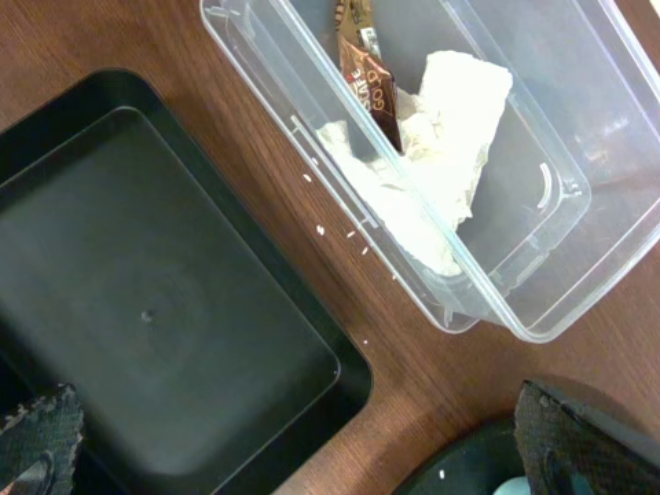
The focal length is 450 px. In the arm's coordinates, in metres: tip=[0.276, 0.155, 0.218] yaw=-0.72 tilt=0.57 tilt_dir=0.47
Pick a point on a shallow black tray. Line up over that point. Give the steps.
Shallow black tray: at (73, 263)
Spot straight below the gripper: (225, 317)
Offset right in the image ≈ -0.102 m
Offset up in the image ≈ 0.037 m
Image right, in the arm's axes = (cos(yaw), sin(yaw)) = (cos(-0.72), sin(-0.72)) = (0.752, -0.659)
Image up, in the arm's axes = (-sin(yaw), cos(yaw)) = (0.659, 0.752)
Move = offset right × image right + offset up × image up = -0.102 × (0.752, -0.659) + 0.037 × (0.659, 0.752) = (-0.052, 0.095) m
New position = tip + move = (0.276, 0.155) + (-0.052, 0.095) = (0.224, 0.250) m
Distance to move = √((-0.052)² + 0.095²) = 0.108 m
Lined up already (within 0.02 m)? 0.108 ≥ 0.02, so no
